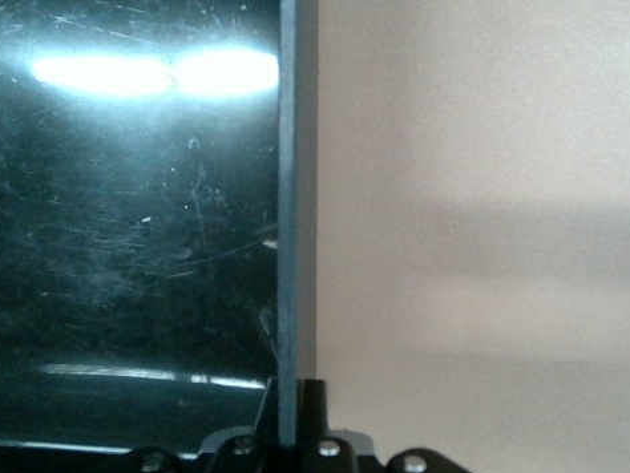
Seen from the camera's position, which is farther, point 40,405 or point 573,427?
point 40,405

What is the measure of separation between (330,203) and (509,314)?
0.089 metres

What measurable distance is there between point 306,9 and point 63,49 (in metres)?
0.131

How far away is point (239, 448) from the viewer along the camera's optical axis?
0.119 m

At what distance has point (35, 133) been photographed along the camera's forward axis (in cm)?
22.3

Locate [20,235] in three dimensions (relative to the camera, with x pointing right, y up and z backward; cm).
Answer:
(-13.1, 0.0, -23.2)

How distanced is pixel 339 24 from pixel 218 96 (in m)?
0.056

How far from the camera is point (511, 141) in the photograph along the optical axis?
20.1 cm

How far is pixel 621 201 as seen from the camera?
0.200 metres

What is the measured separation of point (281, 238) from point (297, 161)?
0.019 m

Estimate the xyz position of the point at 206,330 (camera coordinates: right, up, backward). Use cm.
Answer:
(-4.7, -4.1, -22.8)

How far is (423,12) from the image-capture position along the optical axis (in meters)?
0.195

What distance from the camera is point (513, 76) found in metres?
0.196

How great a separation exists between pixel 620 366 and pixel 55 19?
27.8cm

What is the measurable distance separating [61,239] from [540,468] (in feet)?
0.773

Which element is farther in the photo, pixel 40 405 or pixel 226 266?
pixel 40 405

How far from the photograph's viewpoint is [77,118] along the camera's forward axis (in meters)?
0.220

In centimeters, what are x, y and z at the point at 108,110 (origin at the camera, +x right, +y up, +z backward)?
(-8.7, 5.3, -21.7)

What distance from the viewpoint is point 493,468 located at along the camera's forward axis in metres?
0.229

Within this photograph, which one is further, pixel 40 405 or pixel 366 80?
pixel 40 405

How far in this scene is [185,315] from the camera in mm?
228

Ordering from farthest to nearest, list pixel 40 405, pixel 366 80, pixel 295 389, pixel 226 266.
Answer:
pixel 40 405, pixel 226 266, pixel 366 80, pixel 295 389

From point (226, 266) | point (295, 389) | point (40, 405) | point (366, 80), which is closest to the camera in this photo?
point (295, 389)
